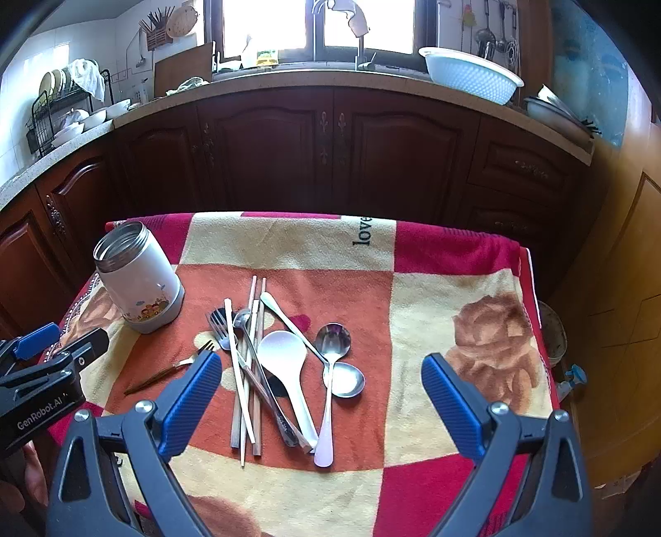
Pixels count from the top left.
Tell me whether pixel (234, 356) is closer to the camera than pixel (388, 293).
Yep.
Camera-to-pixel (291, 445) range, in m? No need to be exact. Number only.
0.19
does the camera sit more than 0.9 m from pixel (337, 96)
Nope.
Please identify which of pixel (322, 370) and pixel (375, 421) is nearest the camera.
pixel (375, 421)
